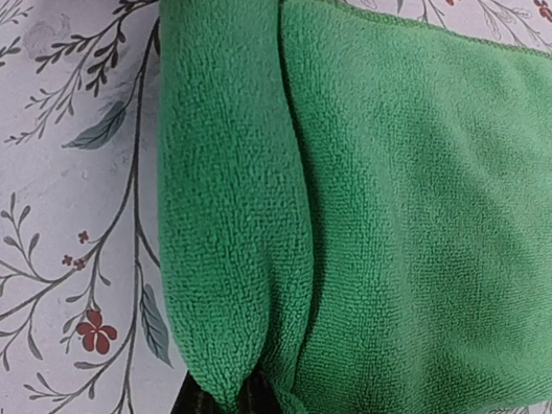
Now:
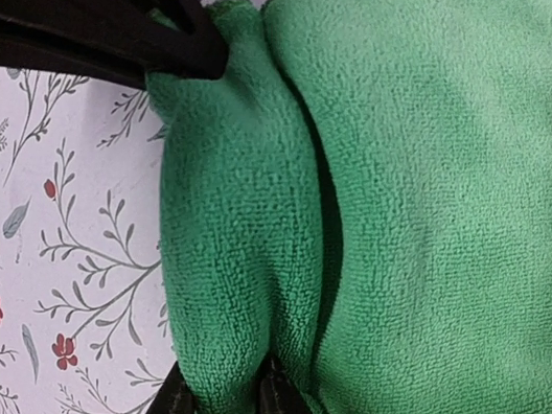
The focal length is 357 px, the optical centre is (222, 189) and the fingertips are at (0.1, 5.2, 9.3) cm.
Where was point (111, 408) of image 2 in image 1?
out of view
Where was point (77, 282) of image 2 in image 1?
out of view
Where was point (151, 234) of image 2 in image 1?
[57, 247]
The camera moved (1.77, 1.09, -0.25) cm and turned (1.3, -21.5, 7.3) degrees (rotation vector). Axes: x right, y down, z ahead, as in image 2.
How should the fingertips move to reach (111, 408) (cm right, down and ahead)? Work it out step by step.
Same point in image 1: out of view, so can't triangulate
Depth ≈ 13.0 cm
Right of the camera ≈ -4.8 cm
Down from the camera ≈ 9.5 cm
From the fingertips = (right, down, depth) - fingertips = (-4.8, 9.5, 13.0) - (0.1, 5.2, 9.3) = (-4.9, 4.3, 3.7) cm
Between the fingers? no
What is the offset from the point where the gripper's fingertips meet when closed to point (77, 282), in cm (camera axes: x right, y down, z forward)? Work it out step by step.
Same point in image 1: out of view, so can't triangulate
Depth ≈ 14.4 cm
Right of the camera ≈ -6.3 cm
Down from the camera ≈ 4.1 cm
From the fingertips = (right, down, depth) - fingertips = (-6.3, 4.1, 14.4) - (0.1, 5.2, 9.3) = (-6.4, -1.1, 5.1) cm
Between the fingers? no
